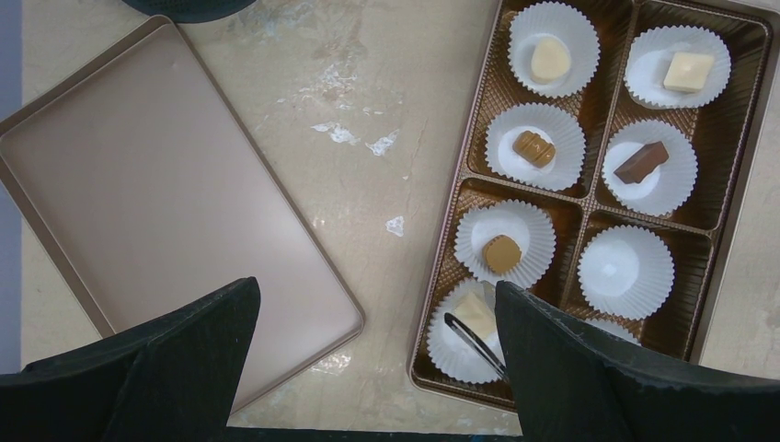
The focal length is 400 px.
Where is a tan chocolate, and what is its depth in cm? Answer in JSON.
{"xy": [532, 147], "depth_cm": 32.0}
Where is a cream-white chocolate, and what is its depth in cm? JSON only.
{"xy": [692, 64], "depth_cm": 30.6}
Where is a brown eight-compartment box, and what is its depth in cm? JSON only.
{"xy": [721, 126], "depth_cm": 30.0}
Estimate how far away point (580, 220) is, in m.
0.288
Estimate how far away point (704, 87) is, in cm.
30.6
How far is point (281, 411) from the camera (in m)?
0.348
